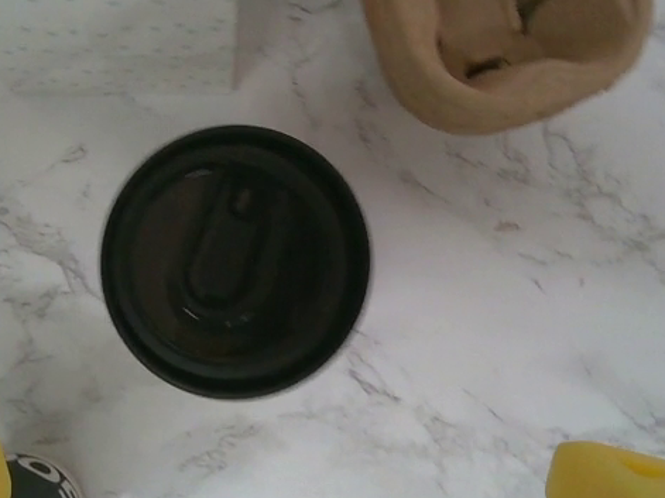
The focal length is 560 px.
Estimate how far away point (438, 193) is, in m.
0.29
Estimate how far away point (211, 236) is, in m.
0.17
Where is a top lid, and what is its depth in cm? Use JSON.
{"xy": [236, 256], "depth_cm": 16.6}
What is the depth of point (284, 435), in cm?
27.4
